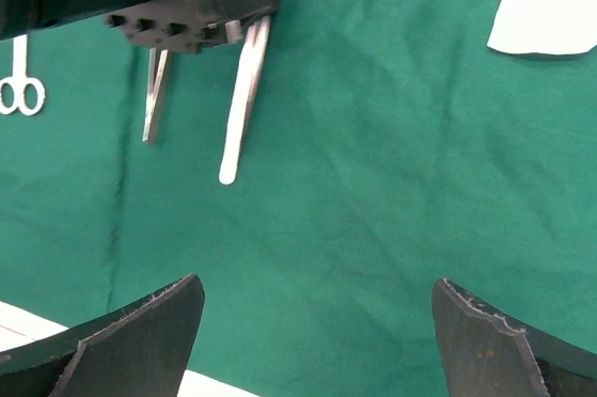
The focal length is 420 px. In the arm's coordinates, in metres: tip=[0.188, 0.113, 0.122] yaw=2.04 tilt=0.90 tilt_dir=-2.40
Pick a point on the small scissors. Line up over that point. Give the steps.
Small scissors: pixel (18, 81)
Where the gripper would land: (383, 262)
Offset right in the picture ≈ -0.304 m
Offset up in the picture ≈ 0.139 m
Picture right, in the arm's axes = (cos(yaw), sin(yaw)) = (cos(2.04), sin(2.04)) = (-0.452, 0.892)
Picture up, in the arm's axes = (-sin(yaw), cos(yaw)) = (-0.892, -0.452)
Move = offset right × picture right + offset up × picture up = -0.304 × (-0.452, 0.892) + 0.139 × (-0.892, -0.452) = (0.013, -0.334) m
Goal = tip + move = (0.188, 0.113) + (0.013, -0.334) = (0.201, -0.221) m
Distance to move = √(0.013² + (-0.334)²) = 0.334 m
Lined up to begin with (within 0.02 m)? 0.334 ≥ 0.02, so no
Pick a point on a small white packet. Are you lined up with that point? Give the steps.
Small white packet: pixel (548, 15)
Where the gripper would land: (383, 262)
Offset right in the picture ≈ 0.087 m
Offset up in the picture ≈ 0.131 m
Picture right, in the arm's axes = (cos(yaw), sin(yaw)) = (cos(2.04), sin(2.04)) = (-0.452, 0.892)
Picture up, in the arm's axes = (-sin(yaw), cos(yaw)) = (-0.892, -0.452)
Move = offset right × picture right + offset up × picture up = 0.087 × (-0.452, 0.892) + 0.131 × (-0.892, -0.452) = (-0.156, 0.018) m
Goal = tip + move = (0.188, 0.113) + (-0.156, 0.018) = (0.032, 0.131) m
Distance to move = √((-0.156)² + 0.018²) = 0.157 m
Lined up (within 0.02 m)? 0.157 ≥ 0.02, so no
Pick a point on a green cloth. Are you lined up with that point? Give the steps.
Green cloth: pixel (414, 156)
Where the gripper would land: (383, 262)
Offset right in the picture ≈ 0.018 m
Offset up in the picture ≈ 0.063 m
Picture right, in the arm's axes = (cos(yaw), sin(yaw)) = (cos(2.04), sin(2.04)) = (-0.452, 0.892)
Picture up, in the arm's axes = (-sin(yaw), cos(yaw)) = (-0.892, -0.452)
Move = offset right × picture right + offset up × picture up = 0.018 × (-0.452, 0.892) + 0.063 × (-0.892, -0.452) = (-0.064, -0.012) m
Goal = tip + move = (0.188, 0.113) + (-0.064, -0.012) = (0.124, 0.101) m
Distance to move = √((-0.064)² + (-0.012)²) = 0.065 m
Lined up (within 0.02 m)? 0.065 ≥ 0.02, so no
